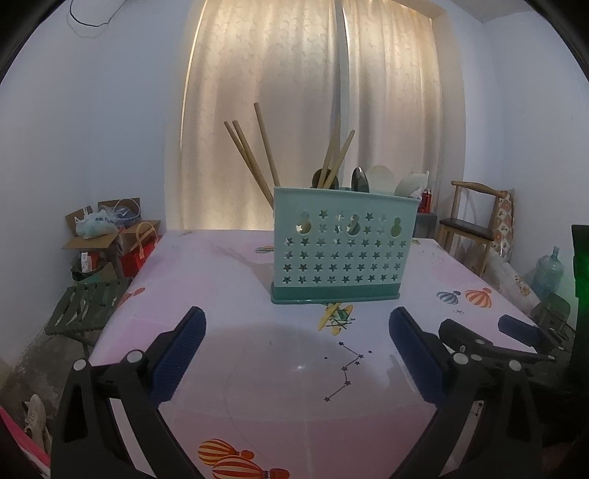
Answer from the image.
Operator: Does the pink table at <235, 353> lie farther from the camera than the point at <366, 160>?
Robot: no
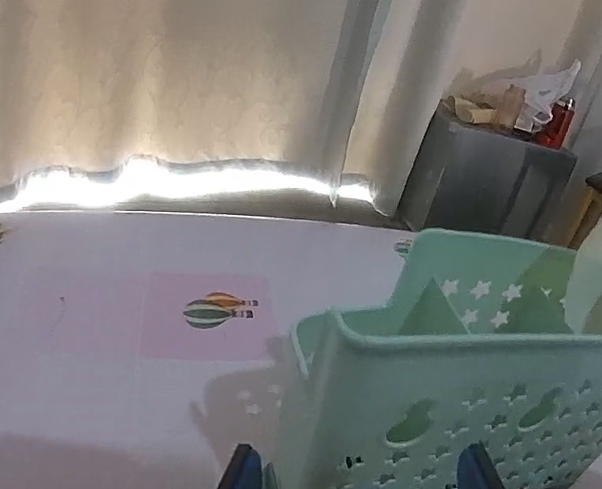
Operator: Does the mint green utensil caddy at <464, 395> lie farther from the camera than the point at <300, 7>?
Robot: no
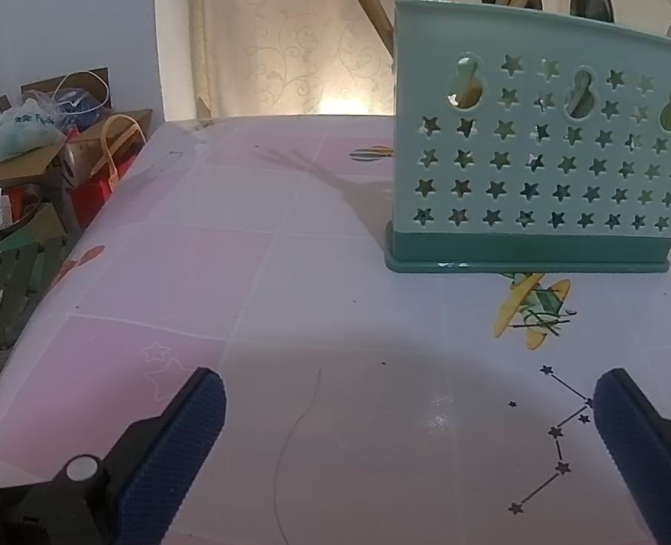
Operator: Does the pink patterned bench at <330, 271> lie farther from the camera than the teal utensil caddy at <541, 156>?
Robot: yes
